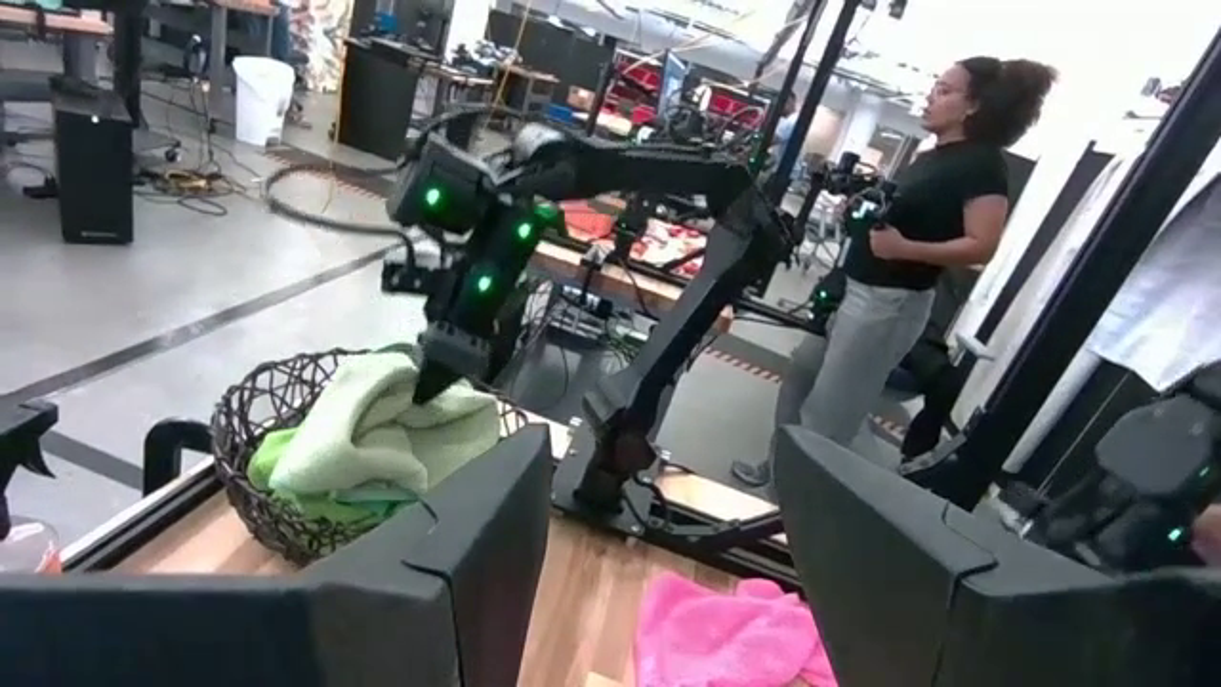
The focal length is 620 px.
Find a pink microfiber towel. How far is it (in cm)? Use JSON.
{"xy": [718, 640], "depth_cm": 63.7}
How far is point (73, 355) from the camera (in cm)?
208.0
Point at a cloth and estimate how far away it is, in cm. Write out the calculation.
Location: (374, 439)
Opposite edges: (303, 424), (499, 420)
Apparent size = sqrt((499 - 303)**2 + (424 - 420)**2) = 196 px
Real size ~ 18.8 cm
Distance from the camera = focal length * real size / apparent size = 620 * 18.8 / 196 = 59.5 cm
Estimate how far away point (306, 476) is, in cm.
51.2
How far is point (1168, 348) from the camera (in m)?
2.473
